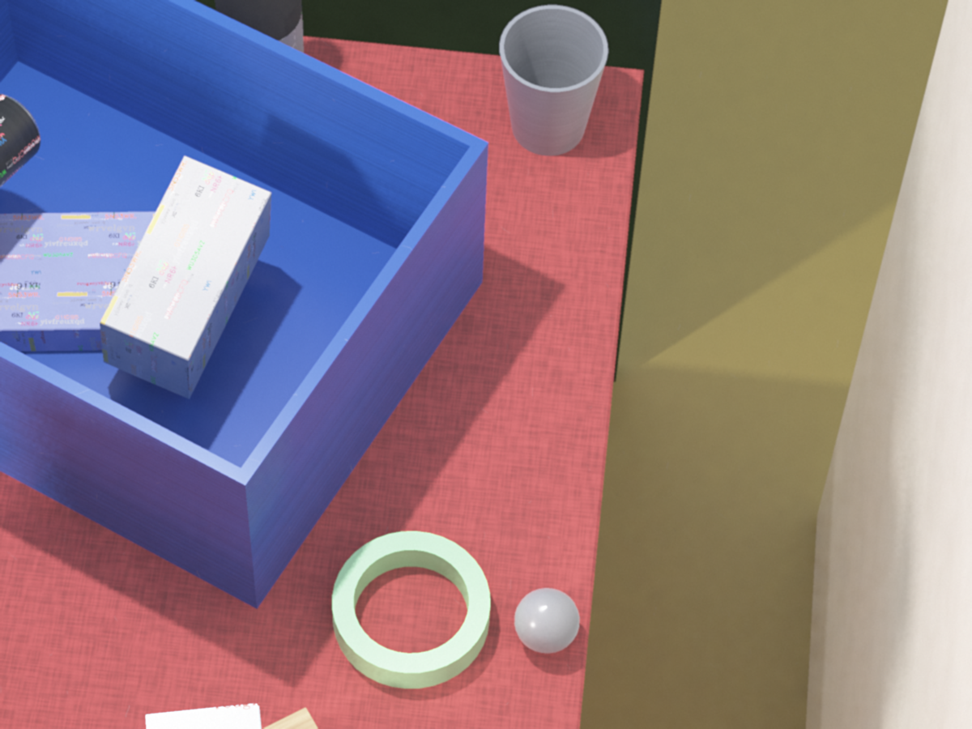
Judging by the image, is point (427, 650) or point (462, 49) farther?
point (462, 49)

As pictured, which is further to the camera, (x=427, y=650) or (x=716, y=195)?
(x=716, y=195)

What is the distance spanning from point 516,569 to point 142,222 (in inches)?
14.45

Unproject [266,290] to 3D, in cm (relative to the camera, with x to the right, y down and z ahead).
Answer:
(-15.5, -5.2, 206.6)

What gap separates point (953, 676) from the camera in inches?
66.84

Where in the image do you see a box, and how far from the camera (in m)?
[185, 277], 1.944 m

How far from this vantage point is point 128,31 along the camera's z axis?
2.05m

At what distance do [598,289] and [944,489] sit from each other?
1.139 ft

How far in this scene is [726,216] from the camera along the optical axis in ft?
9.60

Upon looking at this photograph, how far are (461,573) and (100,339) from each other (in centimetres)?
30.9

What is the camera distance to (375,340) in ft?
6.25

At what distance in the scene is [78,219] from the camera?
205.9 cm

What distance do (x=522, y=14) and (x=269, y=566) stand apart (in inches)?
17.64

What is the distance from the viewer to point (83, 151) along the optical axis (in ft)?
6.97

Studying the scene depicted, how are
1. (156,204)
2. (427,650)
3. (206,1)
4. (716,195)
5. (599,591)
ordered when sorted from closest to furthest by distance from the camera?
(427,650) < (156,204) < (206,1) < (599,591) < (716,195)

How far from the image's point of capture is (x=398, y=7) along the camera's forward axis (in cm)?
236.4

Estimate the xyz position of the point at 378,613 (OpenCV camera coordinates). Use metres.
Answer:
(-0.071, 0.165, 1.940)

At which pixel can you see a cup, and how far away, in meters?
(552,76), 2.142 meters

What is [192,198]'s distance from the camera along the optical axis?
196.4cm
